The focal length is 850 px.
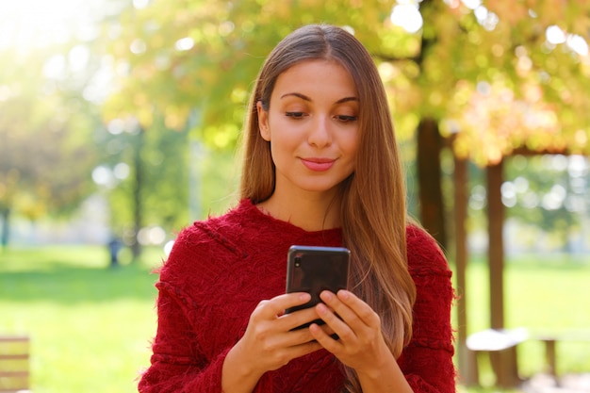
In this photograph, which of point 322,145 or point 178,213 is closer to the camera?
point 322,145

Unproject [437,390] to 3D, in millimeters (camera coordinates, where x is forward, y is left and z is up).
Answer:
(2082, -351, -477)

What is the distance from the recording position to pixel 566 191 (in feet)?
165

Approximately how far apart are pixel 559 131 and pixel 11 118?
31.1 m

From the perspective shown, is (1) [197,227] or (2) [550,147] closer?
(1) [197,227]

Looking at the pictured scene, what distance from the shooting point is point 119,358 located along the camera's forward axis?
37.8 feet

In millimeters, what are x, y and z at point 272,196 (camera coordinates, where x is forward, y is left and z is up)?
(2332, 61, 0)

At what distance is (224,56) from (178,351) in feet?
13.9

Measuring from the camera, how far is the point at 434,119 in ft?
23.7

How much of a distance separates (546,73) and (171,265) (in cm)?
524

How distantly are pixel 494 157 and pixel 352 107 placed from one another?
22.6 feet

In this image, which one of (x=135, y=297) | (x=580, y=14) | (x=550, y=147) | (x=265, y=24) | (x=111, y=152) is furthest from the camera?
(x=111, y=152)

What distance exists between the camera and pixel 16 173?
123 ft

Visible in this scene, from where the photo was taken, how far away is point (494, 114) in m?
8.13

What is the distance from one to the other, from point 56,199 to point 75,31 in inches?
1299

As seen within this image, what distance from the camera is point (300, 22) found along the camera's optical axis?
5.71 meters

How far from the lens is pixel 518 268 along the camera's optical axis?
42188mm

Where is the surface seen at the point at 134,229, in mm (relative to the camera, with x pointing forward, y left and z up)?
(41250, 7821, -1605)

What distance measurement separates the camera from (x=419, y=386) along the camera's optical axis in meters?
2.04

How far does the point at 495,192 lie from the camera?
34.5 ft

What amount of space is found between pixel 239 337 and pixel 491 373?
864 centimetres

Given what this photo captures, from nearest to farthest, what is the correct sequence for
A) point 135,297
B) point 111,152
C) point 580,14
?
point 580,14, point 135,297, point 111,152

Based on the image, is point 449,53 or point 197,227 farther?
point 449,53
